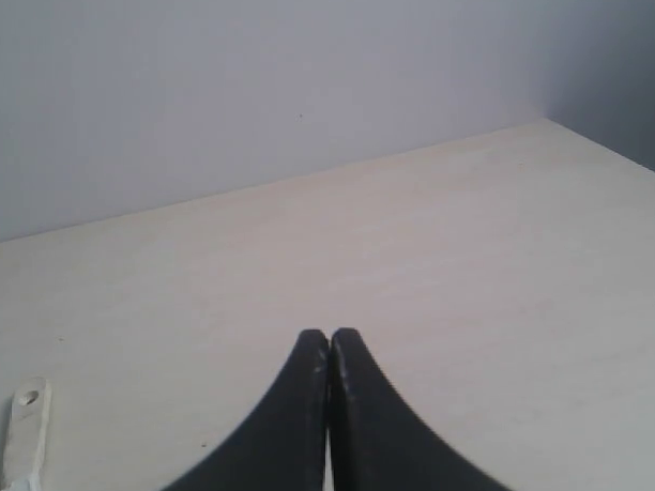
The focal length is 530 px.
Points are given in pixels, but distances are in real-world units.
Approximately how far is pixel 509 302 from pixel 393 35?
1.150 ft

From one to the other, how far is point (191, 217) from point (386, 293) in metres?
0.284

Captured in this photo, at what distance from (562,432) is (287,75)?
46.1 cm

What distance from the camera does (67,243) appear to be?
61.5cm

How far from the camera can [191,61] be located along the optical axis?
57.7 centimetres

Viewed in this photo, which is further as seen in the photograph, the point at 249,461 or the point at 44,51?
the point at 44,51

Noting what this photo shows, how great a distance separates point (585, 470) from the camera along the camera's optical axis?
30.2 cm

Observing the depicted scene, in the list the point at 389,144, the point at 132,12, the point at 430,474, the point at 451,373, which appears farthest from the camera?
the point at 389,144

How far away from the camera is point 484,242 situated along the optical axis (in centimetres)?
50.1

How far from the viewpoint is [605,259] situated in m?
0.455

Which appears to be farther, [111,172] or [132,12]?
[111,172]

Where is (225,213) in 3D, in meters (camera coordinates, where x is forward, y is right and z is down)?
(0.626, -0.122, -0.038)

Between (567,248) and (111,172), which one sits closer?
(567,248)

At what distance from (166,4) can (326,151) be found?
9.80 inches

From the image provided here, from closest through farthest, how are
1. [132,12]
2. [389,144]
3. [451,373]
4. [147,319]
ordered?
[451,373] < [147,319] < [132,12] < [389,144]

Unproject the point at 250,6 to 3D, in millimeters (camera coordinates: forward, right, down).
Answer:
(560, -82, -257)

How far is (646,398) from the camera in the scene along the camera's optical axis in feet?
1.100

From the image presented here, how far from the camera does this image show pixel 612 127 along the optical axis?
0.750m

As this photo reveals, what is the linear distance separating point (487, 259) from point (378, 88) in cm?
27.5

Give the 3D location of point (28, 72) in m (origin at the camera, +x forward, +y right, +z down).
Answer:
(0.551, -0.314, -0.182)

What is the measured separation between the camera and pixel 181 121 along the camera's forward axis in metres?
0.612

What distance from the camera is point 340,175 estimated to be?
671mm

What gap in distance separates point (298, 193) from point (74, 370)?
1.043 ft
